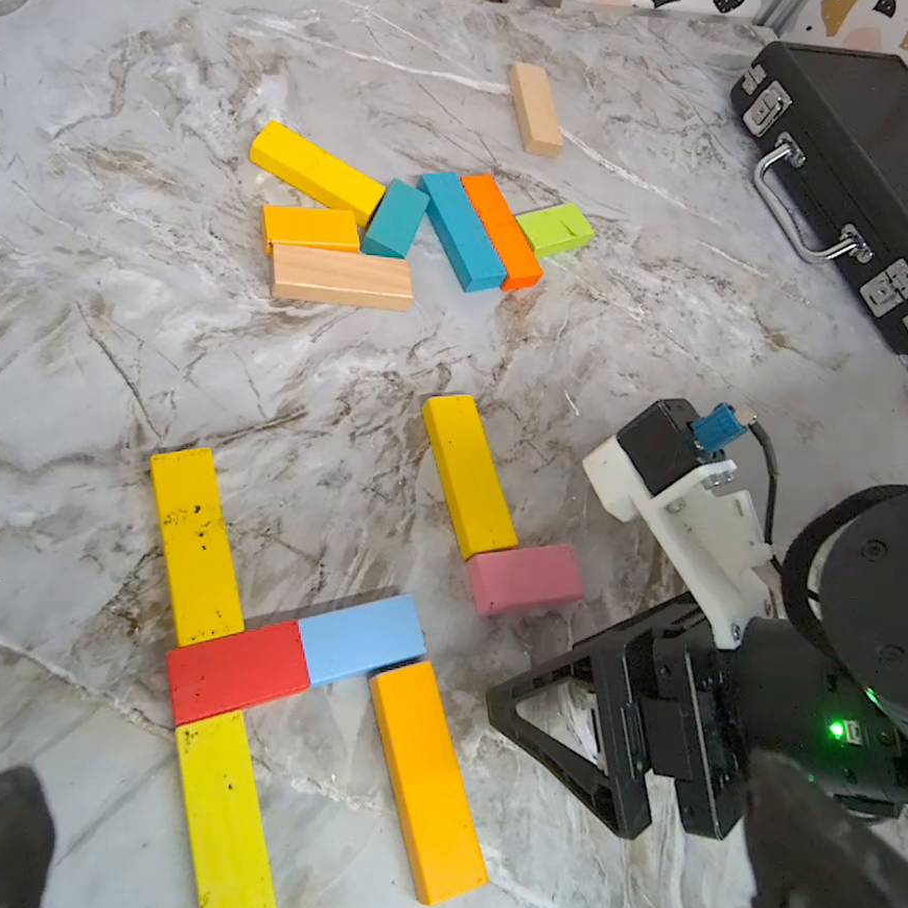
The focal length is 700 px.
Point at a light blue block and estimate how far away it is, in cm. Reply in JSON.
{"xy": [368, 638], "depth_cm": 34.0}
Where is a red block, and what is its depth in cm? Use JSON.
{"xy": [250, 669], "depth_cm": 31.8}
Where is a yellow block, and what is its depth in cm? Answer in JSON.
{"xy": [444, 852], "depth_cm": 30.7}
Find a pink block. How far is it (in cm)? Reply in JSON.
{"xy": [514, 577], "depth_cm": 37.9}
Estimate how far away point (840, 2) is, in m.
0.789
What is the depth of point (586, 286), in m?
0.520
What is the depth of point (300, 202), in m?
0.473
